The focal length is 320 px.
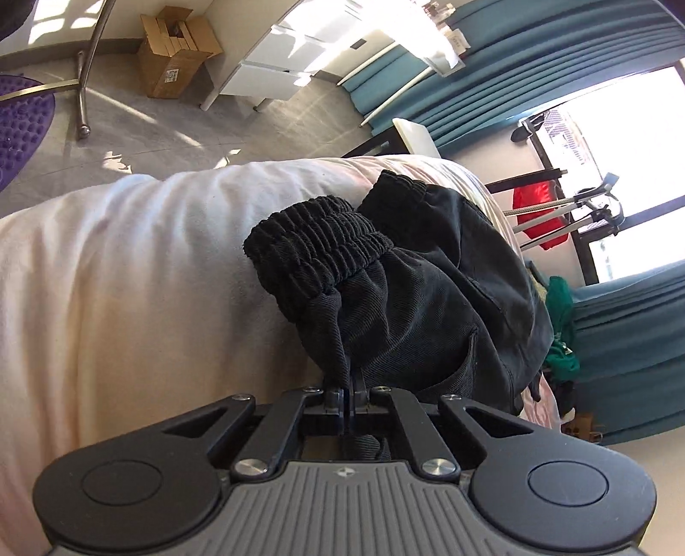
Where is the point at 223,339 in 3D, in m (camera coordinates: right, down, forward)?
(-0.073, 0.025, 0.179)

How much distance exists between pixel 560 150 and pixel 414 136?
1.17 m

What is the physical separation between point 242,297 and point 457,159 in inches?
79.46

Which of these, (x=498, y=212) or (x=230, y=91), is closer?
(x=498, y=212)

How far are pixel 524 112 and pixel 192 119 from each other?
1.73m

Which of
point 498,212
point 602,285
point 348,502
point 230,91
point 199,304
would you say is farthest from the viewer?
point 602,285

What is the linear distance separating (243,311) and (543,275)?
1.94 m

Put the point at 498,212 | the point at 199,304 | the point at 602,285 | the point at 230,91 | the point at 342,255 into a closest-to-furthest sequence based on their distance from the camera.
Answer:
the point at 342,255 → the point at 199,304 → the point at 498,212 → the point at 230,91 → the point at 602,285

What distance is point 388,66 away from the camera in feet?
5.54

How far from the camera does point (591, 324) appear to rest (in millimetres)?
1579

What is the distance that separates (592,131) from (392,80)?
1388 millimetres

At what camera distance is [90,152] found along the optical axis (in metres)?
0.66

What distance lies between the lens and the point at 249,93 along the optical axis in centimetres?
102.6

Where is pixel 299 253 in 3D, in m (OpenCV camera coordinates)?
(-0.021, -0.019, 0.139)

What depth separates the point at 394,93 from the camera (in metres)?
1.74

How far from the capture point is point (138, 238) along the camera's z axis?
16.5cm

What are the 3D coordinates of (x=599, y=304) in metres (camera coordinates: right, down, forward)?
(1.567, 0.046, 1.510)

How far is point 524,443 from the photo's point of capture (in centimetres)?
6.3

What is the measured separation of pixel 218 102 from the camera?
1081mm

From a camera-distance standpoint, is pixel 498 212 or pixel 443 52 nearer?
pixel 498 212

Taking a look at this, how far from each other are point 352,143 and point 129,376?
1.89 metres

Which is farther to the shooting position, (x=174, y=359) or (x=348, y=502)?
(x=174, y=359)

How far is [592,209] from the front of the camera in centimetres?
103.8
